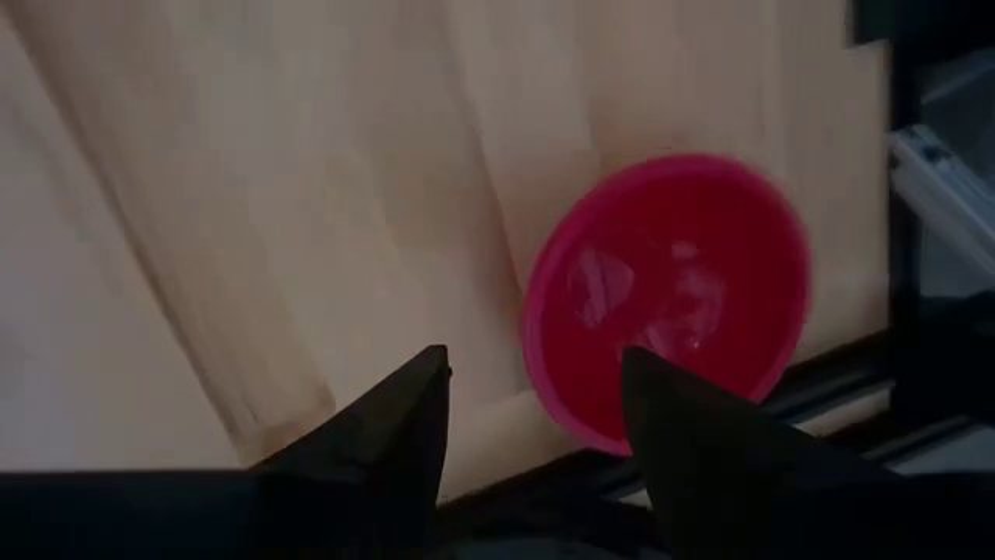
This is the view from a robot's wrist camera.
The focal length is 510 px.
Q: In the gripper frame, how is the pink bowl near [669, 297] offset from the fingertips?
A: 2.8in right; 1.3in down; 5.1in forward
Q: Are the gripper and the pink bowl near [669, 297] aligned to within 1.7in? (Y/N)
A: N
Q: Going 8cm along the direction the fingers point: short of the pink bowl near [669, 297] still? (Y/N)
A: Y
